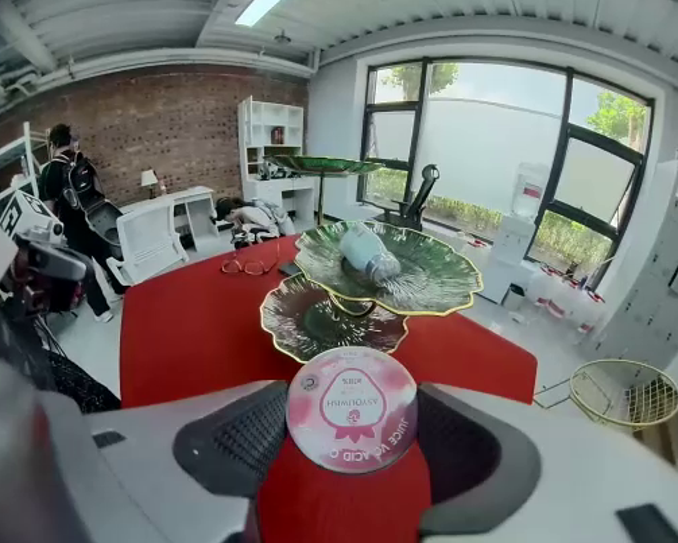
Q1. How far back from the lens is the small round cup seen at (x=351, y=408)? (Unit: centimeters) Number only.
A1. 9.1

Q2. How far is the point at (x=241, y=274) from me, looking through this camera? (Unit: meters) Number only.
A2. 0.512

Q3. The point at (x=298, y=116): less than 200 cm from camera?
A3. no

